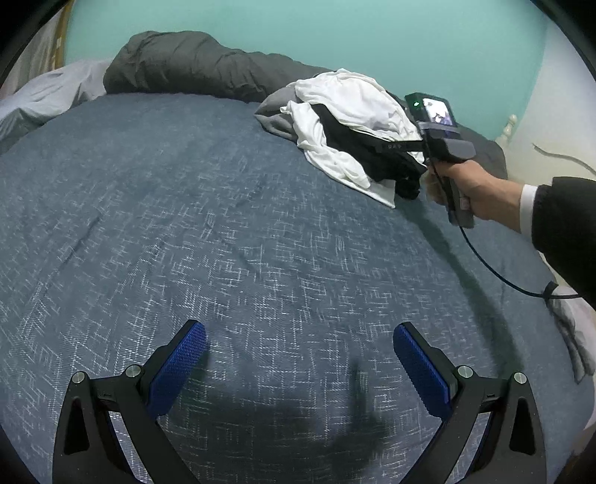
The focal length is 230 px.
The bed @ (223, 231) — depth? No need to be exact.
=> Approximately 21 centimeters.
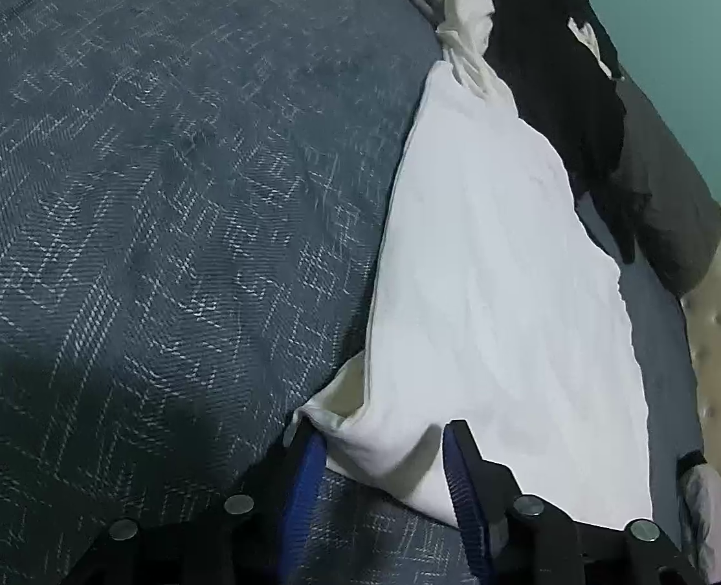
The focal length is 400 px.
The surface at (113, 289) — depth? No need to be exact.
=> Approximately 10 centimeters.
